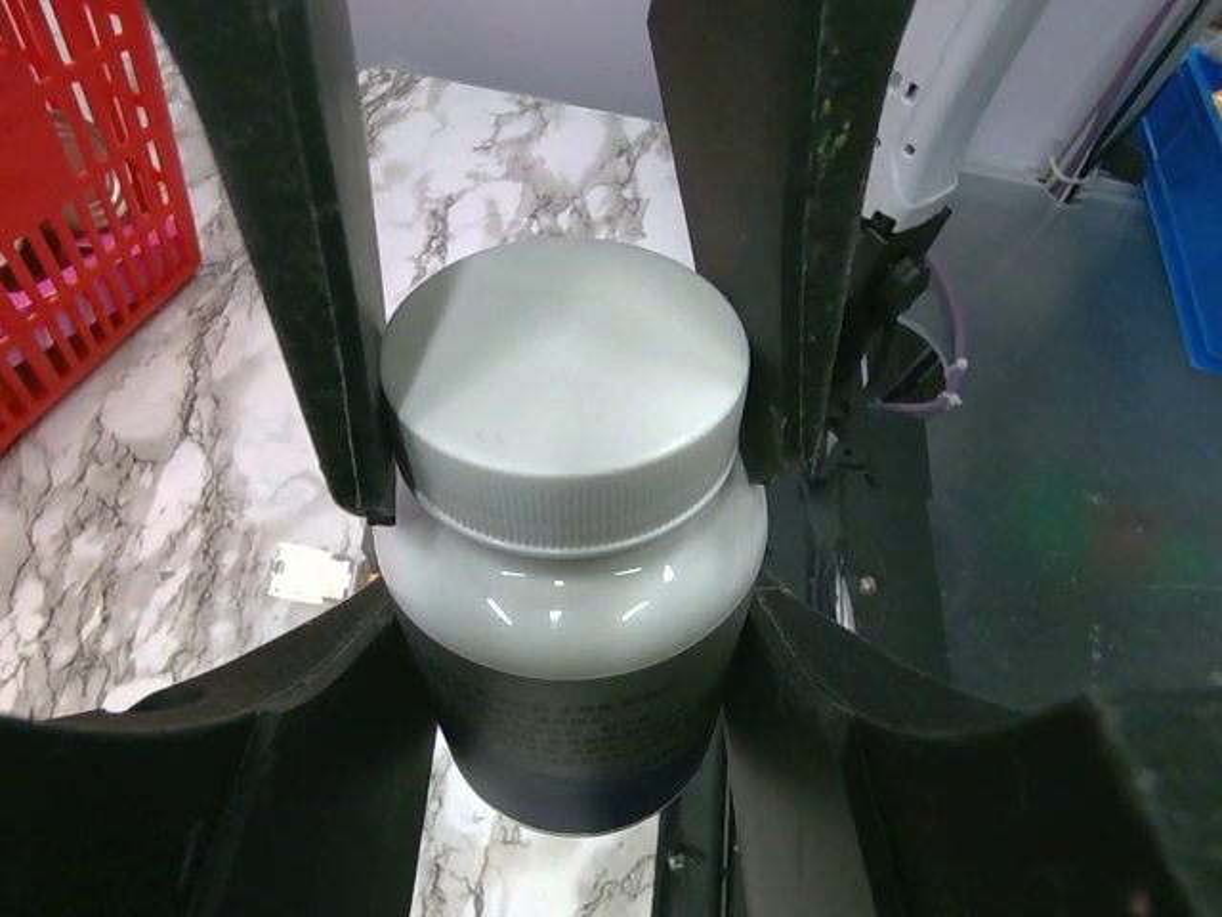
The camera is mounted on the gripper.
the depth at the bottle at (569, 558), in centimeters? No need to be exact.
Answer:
Approx. 7 cm.
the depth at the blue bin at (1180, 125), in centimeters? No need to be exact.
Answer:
Approx. 67 cm.
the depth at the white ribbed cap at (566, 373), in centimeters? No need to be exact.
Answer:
Approx. 7 cm.
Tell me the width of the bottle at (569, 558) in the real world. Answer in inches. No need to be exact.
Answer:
Approx. 2 in.
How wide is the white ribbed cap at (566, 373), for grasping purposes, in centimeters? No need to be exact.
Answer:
Approx. 3 cm.
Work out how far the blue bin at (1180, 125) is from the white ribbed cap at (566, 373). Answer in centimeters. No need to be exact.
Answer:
Approx. 85 cm.
